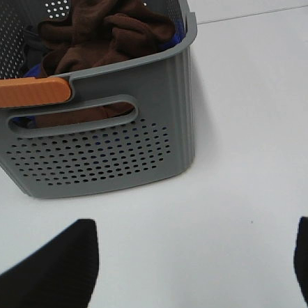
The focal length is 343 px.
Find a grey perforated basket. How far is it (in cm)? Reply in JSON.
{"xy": [99, 152], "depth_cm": 37.1}
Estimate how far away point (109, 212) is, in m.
0.421
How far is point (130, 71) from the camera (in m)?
0.296
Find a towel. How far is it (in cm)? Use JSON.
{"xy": [107, 38], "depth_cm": 45.6}
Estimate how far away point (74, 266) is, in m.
0.099
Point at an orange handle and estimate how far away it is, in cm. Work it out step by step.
Position in the image: (19, 92)
Opposite edges: (21, 78), (23, 106)
Size in the image = sqrt((23 - 21)^2 + (106 - 78)^2) = 28 px
Actual size ≈ 2.4 cm
Distance from the camera = focal length * actual size / size in the image = 343 * 2.4 / 28 = 29.4 cm
